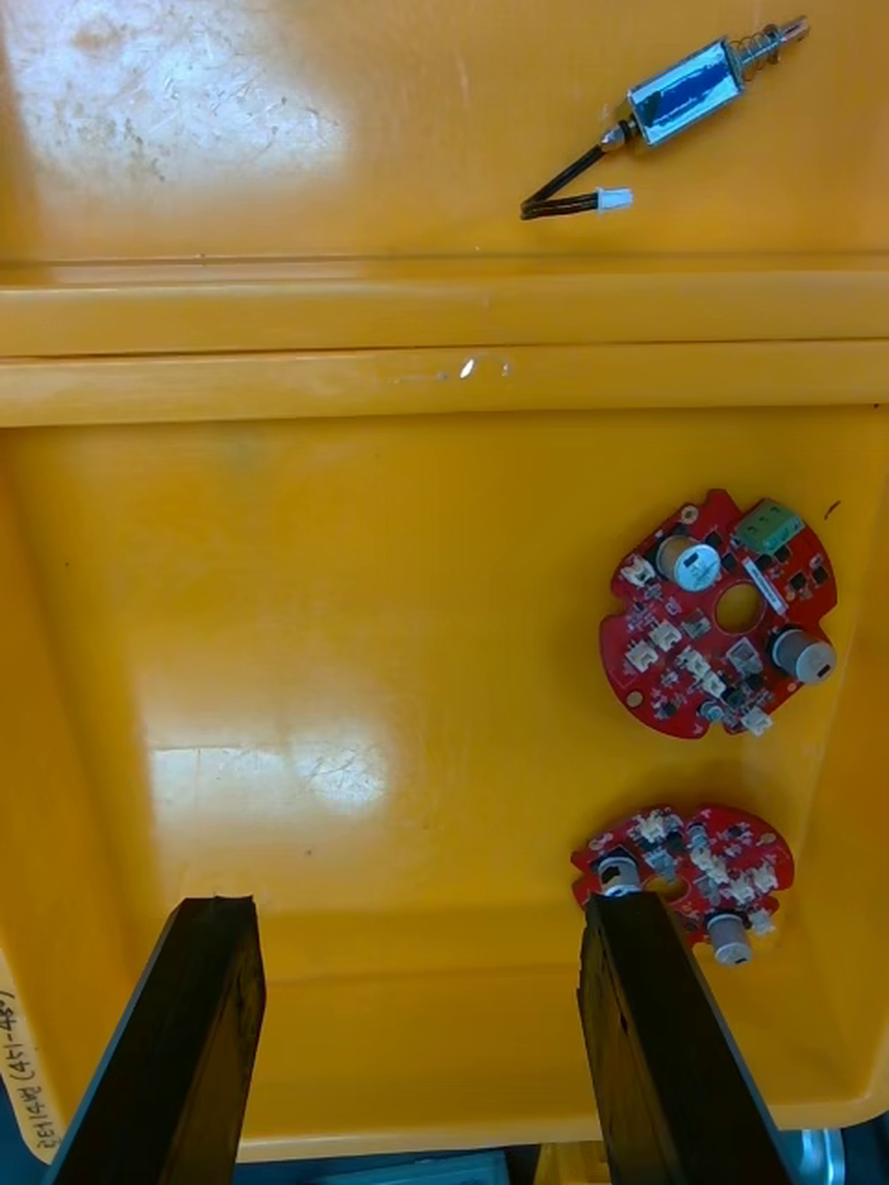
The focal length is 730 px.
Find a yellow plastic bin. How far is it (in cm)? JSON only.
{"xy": [313, 515], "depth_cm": 24.8}
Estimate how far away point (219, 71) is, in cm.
19.9
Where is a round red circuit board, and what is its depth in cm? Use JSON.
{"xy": [675, 660], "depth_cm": 26.2}
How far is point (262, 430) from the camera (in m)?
0.236
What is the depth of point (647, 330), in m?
0.167
